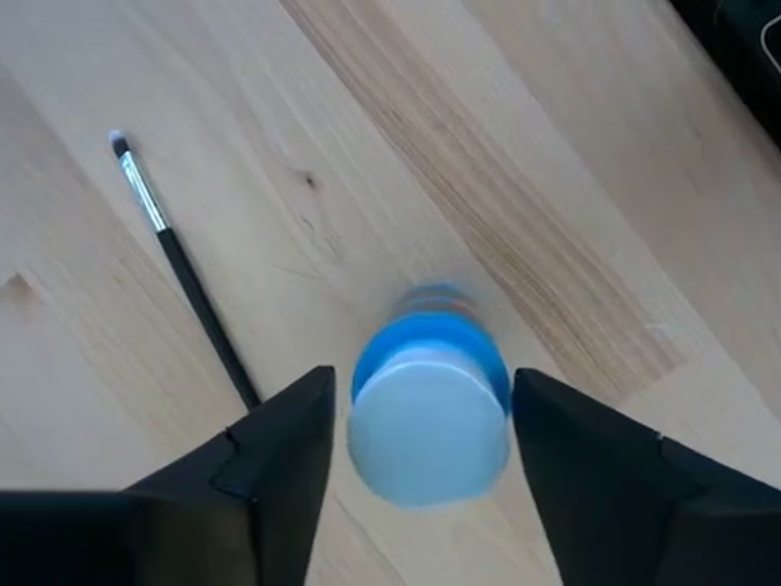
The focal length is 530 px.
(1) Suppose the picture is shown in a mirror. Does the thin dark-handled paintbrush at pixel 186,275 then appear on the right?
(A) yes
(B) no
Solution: A
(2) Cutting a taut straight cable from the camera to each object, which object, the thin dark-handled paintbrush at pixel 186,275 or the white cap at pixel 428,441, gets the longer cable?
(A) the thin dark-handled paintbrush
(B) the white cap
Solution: A
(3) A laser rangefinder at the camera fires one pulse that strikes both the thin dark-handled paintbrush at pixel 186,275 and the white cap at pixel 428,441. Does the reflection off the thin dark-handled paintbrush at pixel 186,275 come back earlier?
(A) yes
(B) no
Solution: B
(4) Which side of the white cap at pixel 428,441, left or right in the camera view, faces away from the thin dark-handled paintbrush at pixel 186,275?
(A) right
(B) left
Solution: A
